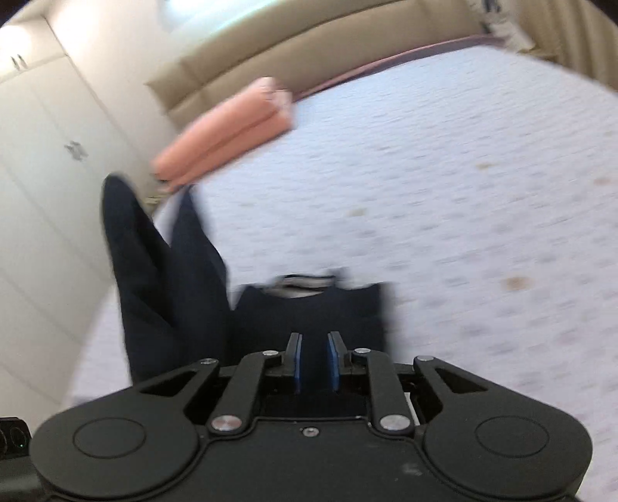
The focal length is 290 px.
<question>camera distance: the surface at (371, 133) less than the surface at (344, 105)?</question>
<answer>yes</answer>
<question>What depth does the camera see the surface at (345, 180) at? Roughly is fine.</question>
<answer>502 millimeters</answer>
<question>Quick one: depth of the surface at (167, 58)? Roughly is fine.</question>
<answer>1282 millimeters</answer>
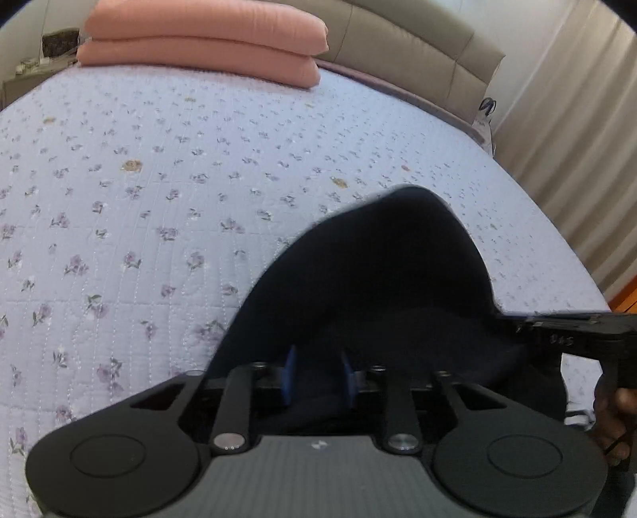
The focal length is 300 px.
<question>camera distance: the surface at (135, 105) less than the surface at (141, 293)?</question>
<answer>no</answer>
<question>What depth does the camera see the surface at (348, 53) at? Roughly is fine.</question>
<answer>948 millimeters</answer>
<question>Quick one: depth of the surface at (153, 131)? Roughly is fine.</question>
<answer>270 millimeters</answer>
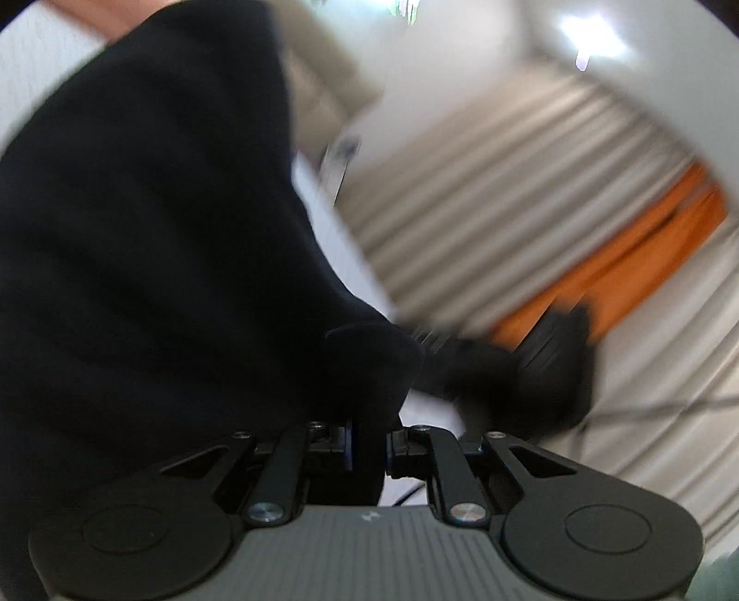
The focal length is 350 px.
<question>camera distance: the surface at (422, 127) less than the surface at (538, 156)?</question>
<answer>no</answer>
<question>What depth does the camera see the surface at (623, 305) at? Roughly is fine.</question>
<answer>1374 millimeters</answer>
<question>Quick one: depth of the surface at (597, 279)? Roughly is fine.</question>
<answer>1427 millimeters</answer>
